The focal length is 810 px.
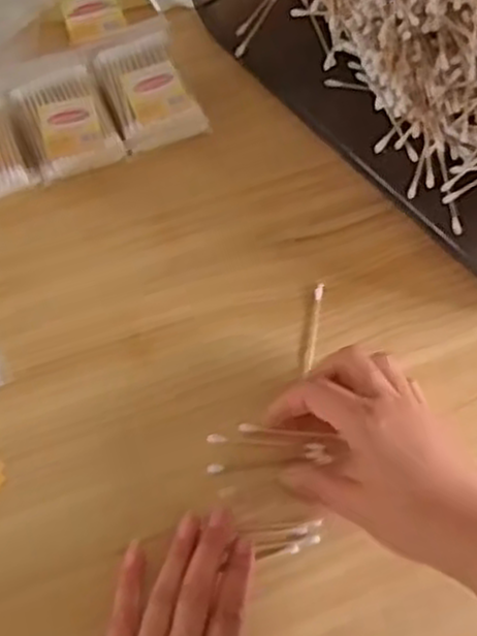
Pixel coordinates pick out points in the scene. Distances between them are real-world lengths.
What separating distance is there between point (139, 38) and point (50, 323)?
8.54 inches

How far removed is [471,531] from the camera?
41.2 cm

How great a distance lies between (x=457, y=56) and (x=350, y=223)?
13.0cm

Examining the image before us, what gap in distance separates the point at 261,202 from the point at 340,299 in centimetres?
9.0

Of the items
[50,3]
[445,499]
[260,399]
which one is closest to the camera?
[445,499]

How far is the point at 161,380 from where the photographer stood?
0.52 meters

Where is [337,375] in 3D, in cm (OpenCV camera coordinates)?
(5.8, 3.3, 48.0)

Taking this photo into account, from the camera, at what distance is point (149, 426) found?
505 mm

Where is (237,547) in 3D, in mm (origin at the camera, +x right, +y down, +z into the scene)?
(-1, 131, 472)

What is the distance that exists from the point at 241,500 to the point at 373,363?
114 millimetres

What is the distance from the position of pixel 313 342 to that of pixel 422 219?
0.382 feet

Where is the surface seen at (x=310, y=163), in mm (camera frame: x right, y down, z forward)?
(52, -111, 578)

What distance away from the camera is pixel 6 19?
57.8 cm

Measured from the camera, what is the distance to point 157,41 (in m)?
0.57

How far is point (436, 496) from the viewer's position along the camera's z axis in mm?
425

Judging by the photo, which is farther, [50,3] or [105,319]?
[50,3]

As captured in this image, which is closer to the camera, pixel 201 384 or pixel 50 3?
pixel 201 384

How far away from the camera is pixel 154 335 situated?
531mm

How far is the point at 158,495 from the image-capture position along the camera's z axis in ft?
1.62

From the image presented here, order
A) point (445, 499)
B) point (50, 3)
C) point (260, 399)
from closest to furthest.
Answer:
1. point (445, 499)
2. point (260, 399)
3. point (50, 3)

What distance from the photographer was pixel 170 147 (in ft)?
1.87
